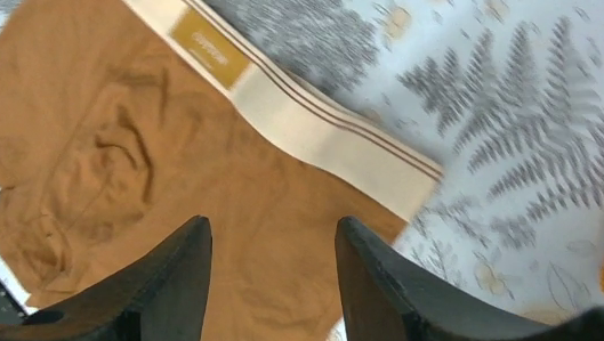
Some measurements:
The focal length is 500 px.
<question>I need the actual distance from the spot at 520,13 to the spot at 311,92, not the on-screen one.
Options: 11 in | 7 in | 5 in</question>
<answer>5 in</answer>
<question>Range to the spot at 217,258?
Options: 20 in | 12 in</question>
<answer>12 in</answer>
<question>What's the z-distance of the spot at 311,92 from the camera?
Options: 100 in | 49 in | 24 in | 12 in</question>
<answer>12 in</answer>
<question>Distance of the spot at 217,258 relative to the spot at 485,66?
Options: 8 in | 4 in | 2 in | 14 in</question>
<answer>8 in</answer>
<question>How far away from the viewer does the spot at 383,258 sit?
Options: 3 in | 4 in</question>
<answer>4 in</answer>
